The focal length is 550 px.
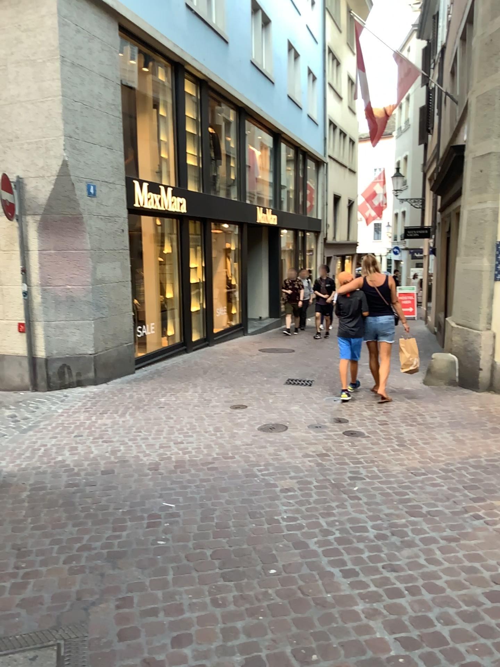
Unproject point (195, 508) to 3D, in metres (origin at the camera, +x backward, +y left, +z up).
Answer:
(-3.31, 0.32, -1.09)

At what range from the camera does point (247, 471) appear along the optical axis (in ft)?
12.9

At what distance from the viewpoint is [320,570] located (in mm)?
2584

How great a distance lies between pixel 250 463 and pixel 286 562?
57.6 inches

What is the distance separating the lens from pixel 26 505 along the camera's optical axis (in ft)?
11.1

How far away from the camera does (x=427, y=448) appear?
4.41m

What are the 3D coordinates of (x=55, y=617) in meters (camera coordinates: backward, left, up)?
(-2.25, 0.79, -1.19)

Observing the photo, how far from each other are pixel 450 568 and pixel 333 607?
2.20ft

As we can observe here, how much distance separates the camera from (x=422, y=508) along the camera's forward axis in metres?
3.28

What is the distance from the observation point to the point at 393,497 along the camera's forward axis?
136 inches

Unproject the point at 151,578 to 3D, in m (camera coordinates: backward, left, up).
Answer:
(-2.53, 0.45, -1.15)

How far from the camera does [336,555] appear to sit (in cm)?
273

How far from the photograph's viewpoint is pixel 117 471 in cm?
394

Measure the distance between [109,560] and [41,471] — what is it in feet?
4.97

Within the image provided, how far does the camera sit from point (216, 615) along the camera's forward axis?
226 cm
